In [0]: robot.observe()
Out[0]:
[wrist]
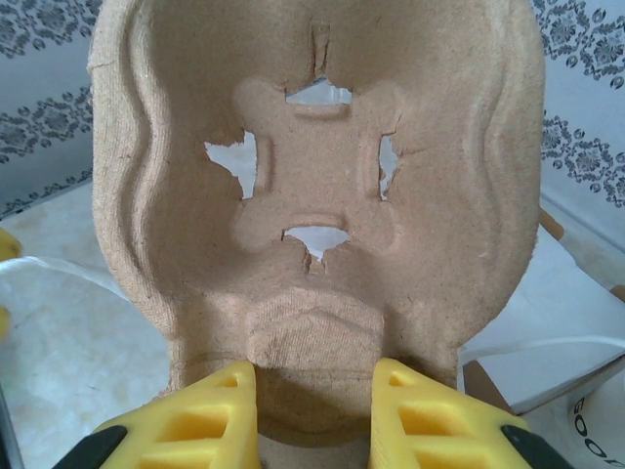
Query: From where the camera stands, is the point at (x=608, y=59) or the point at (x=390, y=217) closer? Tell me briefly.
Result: It's the point at (x=390, y=217).
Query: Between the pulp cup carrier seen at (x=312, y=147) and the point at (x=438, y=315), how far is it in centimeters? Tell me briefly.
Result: Around 7 cm, point to point.
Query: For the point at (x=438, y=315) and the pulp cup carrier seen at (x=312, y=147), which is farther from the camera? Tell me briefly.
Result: The pulp cup carrier seen at (x=312, y=147) is the more distant one.
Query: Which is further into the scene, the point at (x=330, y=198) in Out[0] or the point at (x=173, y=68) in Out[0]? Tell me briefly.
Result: Farther: the point at (x=330, y=198) in Out[0]
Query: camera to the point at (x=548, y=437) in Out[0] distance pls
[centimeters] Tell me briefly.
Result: 39 cm, roughly.
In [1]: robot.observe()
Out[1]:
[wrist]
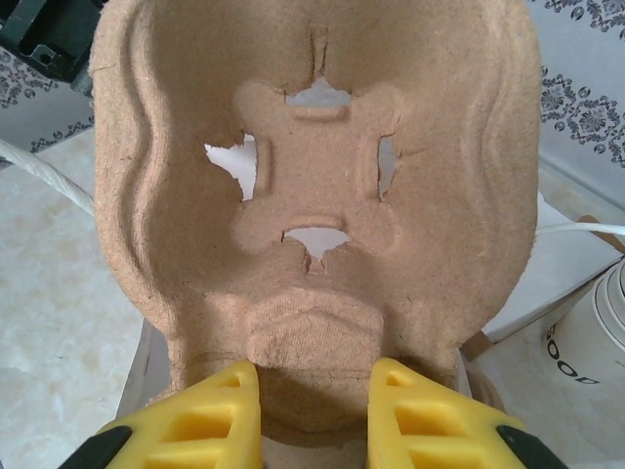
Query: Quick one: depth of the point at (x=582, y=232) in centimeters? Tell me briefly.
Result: Its depth is about 44 cm.
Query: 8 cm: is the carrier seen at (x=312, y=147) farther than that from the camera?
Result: Yes
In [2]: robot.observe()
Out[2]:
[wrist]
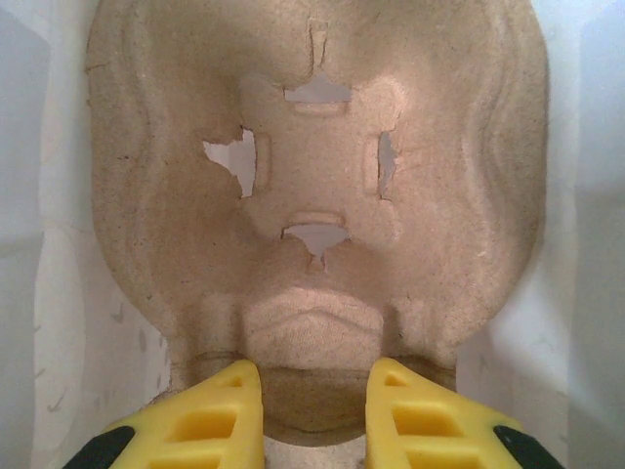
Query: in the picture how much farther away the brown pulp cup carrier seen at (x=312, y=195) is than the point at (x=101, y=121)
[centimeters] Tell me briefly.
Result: 4 cm farther.
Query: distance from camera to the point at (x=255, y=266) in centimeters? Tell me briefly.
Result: Around 11 cm.
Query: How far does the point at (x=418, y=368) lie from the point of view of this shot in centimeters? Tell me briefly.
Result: Close to 10 cm.
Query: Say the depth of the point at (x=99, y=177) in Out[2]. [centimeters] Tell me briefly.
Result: Roughly 8 cm.
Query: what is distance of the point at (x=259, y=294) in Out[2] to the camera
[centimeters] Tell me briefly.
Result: Roughly 9 cm.
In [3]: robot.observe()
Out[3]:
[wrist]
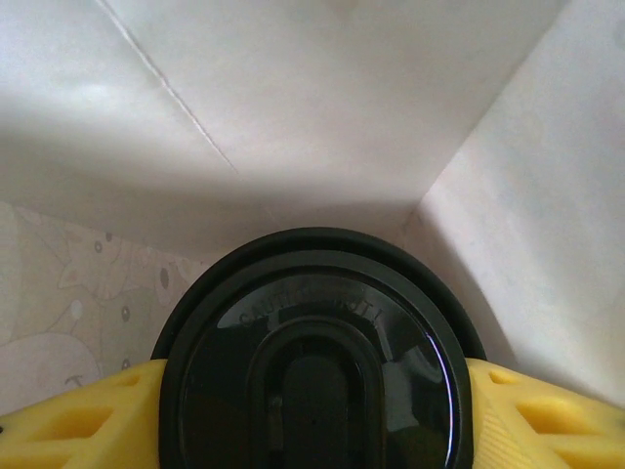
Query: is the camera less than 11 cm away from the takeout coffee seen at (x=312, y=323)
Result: Yes
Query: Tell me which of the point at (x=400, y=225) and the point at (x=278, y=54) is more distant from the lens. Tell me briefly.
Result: Looks like the point at (x=400, y=225).
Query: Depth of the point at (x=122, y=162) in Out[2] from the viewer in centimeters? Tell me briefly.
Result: Looks like 9 cm.
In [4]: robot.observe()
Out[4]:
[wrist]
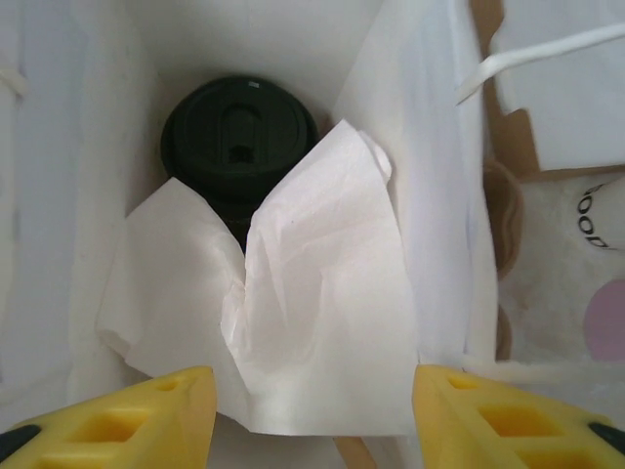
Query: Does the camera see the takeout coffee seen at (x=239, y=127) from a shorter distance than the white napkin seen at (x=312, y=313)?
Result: No
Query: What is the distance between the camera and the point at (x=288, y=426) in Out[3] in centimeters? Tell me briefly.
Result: It's about 8 cm away.
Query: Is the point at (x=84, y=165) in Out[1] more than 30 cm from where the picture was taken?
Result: Yes
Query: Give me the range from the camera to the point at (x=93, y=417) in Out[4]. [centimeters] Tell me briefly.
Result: Roughly 7 cm.
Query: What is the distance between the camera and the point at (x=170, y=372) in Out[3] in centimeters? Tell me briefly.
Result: Approximately 8 cm.
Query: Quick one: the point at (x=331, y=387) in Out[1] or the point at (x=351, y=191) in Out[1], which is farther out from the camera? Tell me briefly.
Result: The point at (x=351, y=191) in Out[1] is further.
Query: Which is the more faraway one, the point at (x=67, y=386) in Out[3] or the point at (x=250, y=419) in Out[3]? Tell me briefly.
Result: the point at (x=67, y=386) in Out[3]
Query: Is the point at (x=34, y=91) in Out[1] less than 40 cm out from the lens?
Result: No
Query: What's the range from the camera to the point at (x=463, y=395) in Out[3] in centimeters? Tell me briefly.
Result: Estimated at 8 cm.
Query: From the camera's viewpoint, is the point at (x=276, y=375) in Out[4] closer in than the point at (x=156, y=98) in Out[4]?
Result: Yes
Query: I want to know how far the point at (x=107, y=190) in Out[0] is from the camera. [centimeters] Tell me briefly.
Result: It's 8 cm away.
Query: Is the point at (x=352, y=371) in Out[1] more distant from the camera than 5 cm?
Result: Yes
